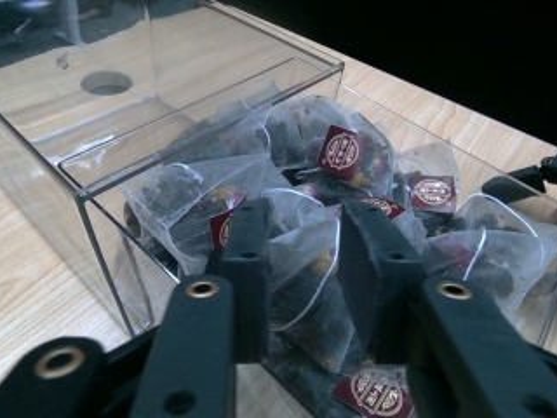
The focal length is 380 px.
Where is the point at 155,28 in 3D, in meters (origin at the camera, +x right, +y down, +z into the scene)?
(-0.099, -0.145, 0.300)

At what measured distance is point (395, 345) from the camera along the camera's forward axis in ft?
0.262

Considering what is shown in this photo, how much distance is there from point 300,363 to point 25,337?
16.2 cm

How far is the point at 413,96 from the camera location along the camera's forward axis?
0.424 meters

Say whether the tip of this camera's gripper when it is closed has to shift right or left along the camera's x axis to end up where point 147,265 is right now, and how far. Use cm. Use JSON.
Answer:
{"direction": "left", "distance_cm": 5.0}

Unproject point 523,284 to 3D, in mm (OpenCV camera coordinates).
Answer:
(92, 29, 144)

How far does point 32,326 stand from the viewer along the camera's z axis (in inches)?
7.78

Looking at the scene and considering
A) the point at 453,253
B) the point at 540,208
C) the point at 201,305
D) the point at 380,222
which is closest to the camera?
the point at 201,305

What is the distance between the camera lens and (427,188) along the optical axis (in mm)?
182

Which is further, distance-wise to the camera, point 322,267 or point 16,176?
point 16,176

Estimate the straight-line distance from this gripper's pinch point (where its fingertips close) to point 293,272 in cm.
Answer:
1.2

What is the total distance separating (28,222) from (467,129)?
1.302 ft

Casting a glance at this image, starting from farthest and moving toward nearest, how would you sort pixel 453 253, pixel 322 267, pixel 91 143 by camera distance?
pixel 91 143 > pixel 453 253 > pixel 322 267

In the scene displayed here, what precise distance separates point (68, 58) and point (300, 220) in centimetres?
23.3

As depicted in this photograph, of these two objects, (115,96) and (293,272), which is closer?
(293,272)

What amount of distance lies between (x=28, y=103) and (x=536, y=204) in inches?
12.61

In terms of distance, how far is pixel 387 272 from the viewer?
76mm

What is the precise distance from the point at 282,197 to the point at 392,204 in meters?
0.043

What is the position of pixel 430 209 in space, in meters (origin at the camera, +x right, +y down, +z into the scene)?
(0.070, 0.000, 0.174)

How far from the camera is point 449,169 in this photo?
0.185 metres

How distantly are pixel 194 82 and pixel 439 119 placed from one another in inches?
10.01

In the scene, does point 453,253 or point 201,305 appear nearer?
point 201,305

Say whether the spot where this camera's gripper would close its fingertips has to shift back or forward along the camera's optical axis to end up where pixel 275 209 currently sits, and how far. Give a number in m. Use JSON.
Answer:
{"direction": "forward", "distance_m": 0.032}

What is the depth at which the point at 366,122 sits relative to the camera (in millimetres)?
175

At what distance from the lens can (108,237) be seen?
131mm

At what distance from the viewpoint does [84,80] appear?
11.44 inches

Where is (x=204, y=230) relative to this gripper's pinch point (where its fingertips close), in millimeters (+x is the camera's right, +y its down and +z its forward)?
(-32, 0, 15)
